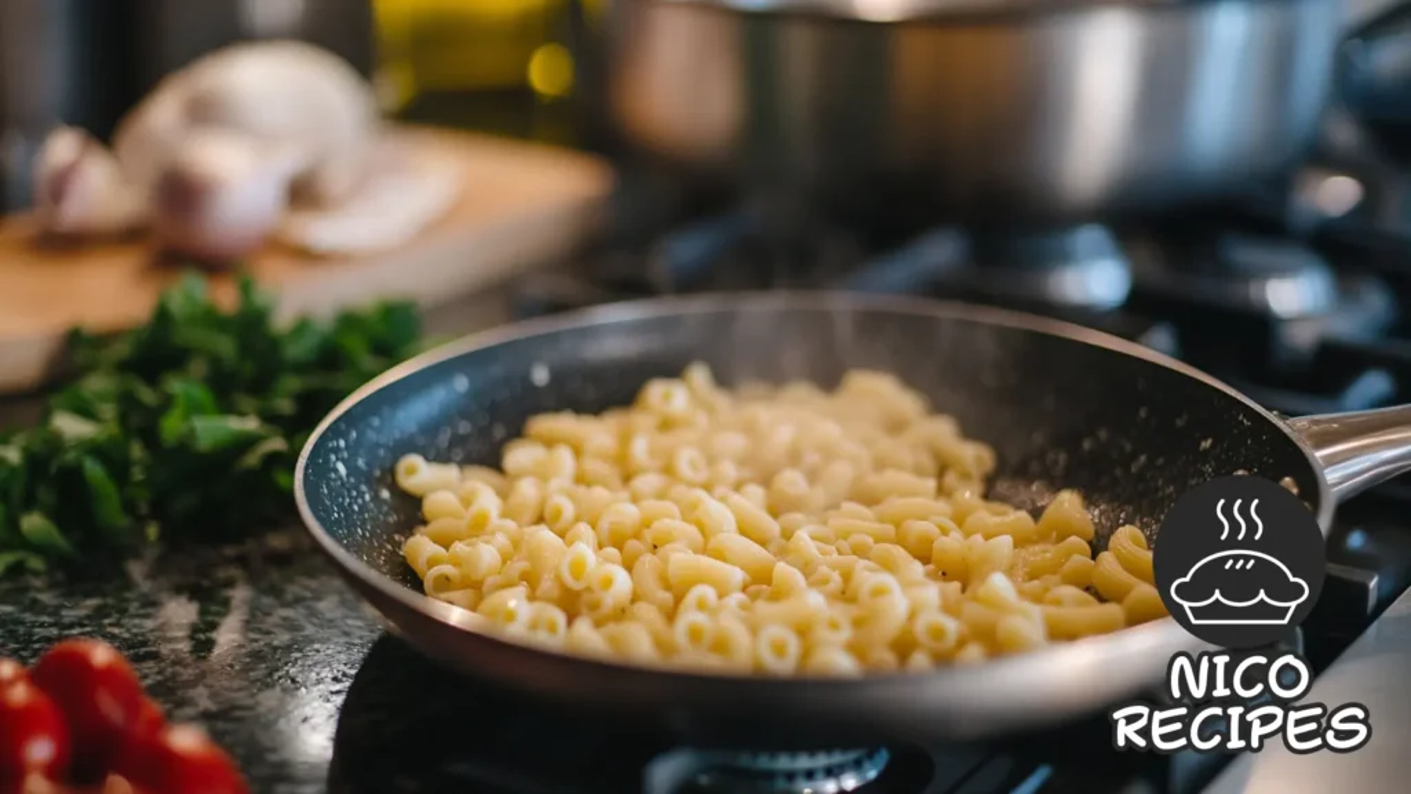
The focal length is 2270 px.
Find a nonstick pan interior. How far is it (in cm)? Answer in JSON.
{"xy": [809, 338], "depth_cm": 63.1}
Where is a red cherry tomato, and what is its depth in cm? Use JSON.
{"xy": [91, 696], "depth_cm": 45.9}
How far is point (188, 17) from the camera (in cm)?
80.2
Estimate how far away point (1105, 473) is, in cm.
57.5
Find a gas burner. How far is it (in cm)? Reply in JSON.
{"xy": [1006, 270], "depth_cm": 70.7}
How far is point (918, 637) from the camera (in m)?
0.49
